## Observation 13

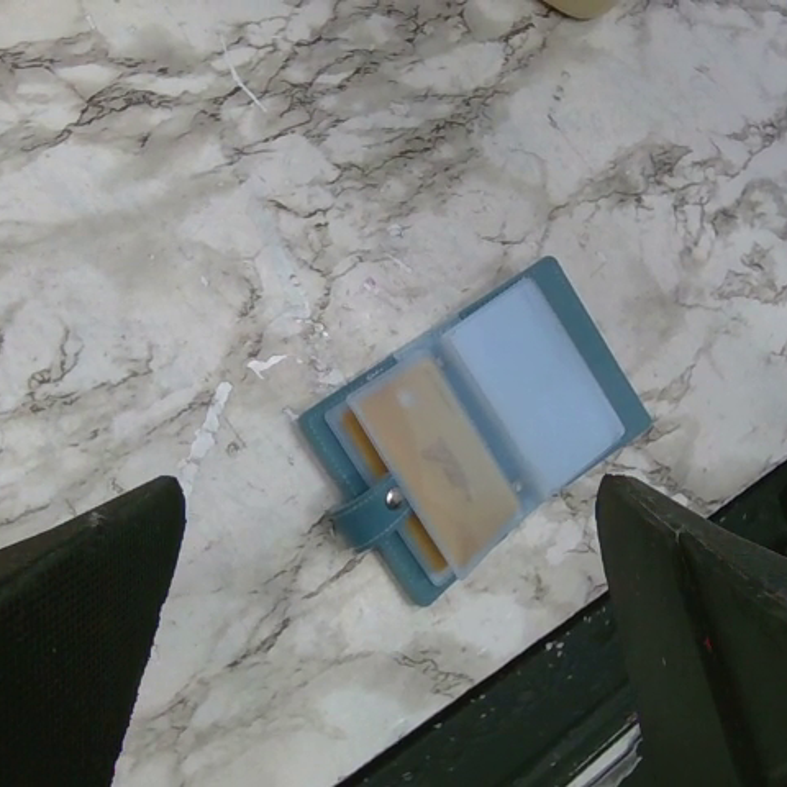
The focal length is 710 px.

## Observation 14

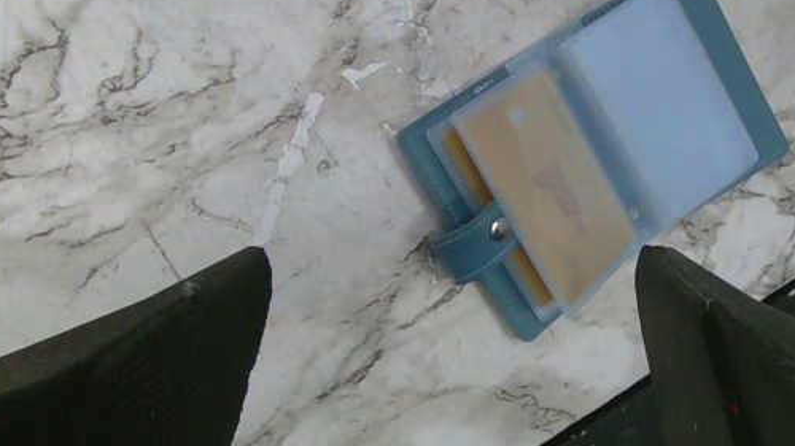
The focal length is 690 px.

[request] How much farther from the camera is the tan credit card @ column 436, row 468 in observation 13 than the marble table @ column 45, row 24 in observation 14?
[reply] 3.4 in
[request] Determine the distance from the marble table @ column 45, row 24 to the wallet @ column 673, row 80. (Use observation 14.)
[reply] around 9.6 in
